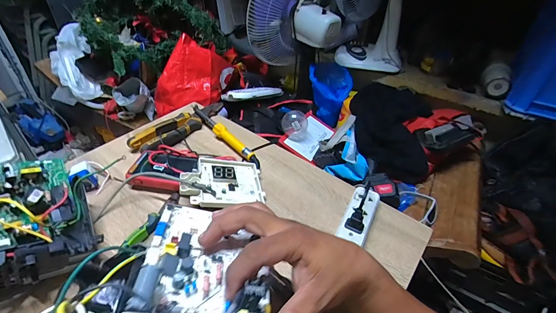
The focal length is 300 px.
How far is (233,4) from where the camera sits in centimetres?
122.9

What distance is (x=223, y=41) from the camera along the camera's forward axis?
3.875ft

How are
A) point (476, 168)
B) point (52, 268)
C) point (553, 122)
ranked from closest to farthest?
1. point (52, 268)
2. point (476, 168)
3. point (553, 122)

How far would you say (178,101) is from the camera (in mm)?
1115

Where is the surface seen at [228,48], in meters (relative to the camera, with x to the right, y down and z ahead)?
(-0.205, -0.444, 1.213)

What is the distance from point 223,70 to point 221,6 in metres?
0.26

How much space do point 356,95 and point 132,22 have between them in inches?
34.55

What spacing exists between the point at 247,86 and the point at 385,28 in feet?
1.95

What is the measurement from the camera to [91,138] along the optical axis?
1.50m

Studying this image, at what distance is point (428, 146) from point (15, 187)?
990 millimetres

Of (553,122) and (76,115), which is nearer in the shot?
(553,122)

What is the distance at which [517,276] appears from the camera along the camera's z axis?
0.88 meters

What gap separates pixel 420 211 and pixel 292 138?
1.561ft

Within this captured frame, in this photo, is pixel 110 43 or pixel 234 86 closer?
pixel 110 43

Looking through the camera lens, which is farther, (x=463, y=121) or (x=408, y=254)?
(x=463, y=121)

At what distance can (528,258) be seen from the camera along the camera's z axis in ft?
2.84

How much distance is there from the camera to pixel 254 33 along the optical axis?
1030mm

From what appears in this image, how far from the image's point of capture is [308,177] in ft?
1.86

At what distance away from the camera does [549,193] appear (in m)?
0.95

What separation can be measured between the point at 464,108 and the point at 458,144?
180 millimetres

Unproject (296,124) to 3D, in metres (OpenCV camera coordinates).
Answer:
(0.064, -0.111, 1.025)

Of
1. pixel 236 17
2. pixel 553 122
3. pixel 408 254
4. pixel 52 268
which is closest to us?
pixel 52 268

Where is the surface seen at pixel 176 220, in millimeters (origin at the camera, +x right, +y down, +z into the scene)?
(-107, 68, 312)
